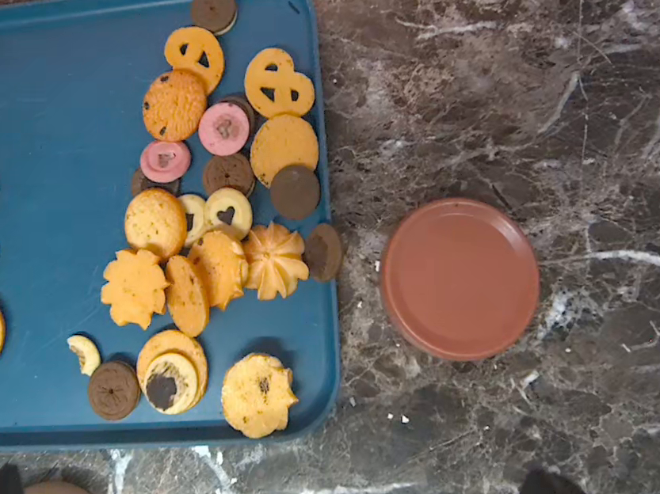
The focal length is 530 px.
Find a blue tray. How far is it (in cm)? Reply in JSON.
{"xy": [17, 86], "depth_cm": 37.0}
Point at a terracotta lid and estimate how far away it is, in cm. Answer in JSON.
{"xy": [461, 264], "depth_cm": 28.7}
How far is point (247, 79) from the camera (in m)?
0.34
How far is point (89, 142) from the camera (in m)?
0.35
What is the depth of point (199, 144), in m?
0.34
